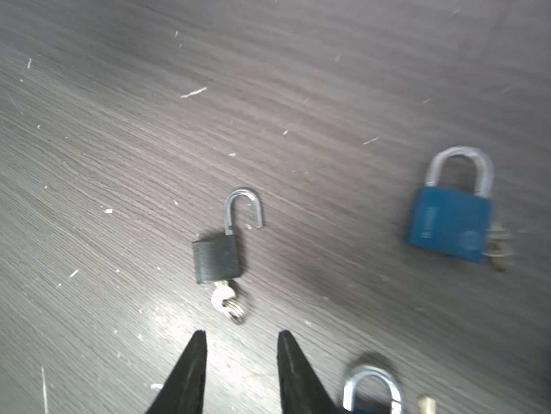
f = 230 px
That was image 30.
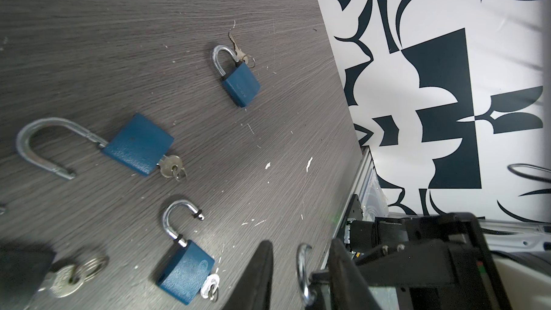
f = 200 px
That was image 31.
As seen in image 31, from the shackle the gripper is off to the right.
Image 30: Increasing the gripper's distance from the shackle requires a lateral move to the left.
